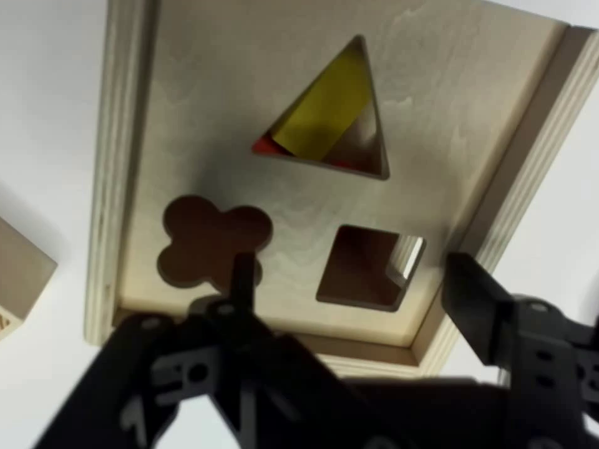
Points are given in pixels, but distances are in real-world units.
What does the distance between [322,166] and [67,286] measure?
0.237 meters

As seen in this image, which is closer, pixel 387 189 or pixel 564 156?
pixel 387 189

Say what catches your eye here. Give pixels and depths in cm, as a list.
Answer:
- yellow block [327,108]: 15.1 cm
- toy box [292,206]: 15.8 cm

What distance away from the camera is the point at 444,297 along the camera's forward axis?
0.168 meters

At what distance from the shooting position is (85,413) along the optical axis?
0.082 meters

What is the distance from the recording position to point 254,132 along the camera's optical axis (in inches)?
5.64

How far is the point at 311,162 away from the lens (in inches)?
6.03

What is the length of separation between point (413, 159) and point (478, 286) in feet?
0.149

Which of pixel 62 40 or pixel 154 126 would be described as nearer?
pixel 154 126

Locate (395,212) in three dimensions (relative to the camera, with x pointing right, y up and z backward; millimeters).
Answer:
(33, 4, -164)

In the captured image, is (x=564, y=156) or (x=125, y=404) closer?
(x=125, y=404)

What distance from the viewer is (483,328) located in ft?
0.458

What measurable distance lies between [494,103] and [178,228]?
4.33 inches

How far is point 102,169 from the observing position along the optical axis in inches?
5.26

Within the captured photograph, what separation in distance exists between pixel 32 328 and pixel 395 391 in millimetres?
312

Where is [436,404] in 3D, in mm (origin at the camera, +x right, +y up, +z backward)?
(27, -35, -92)

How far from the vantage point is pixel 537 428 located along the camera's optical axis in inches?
3.01

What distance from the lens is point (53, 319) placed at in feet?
1.044
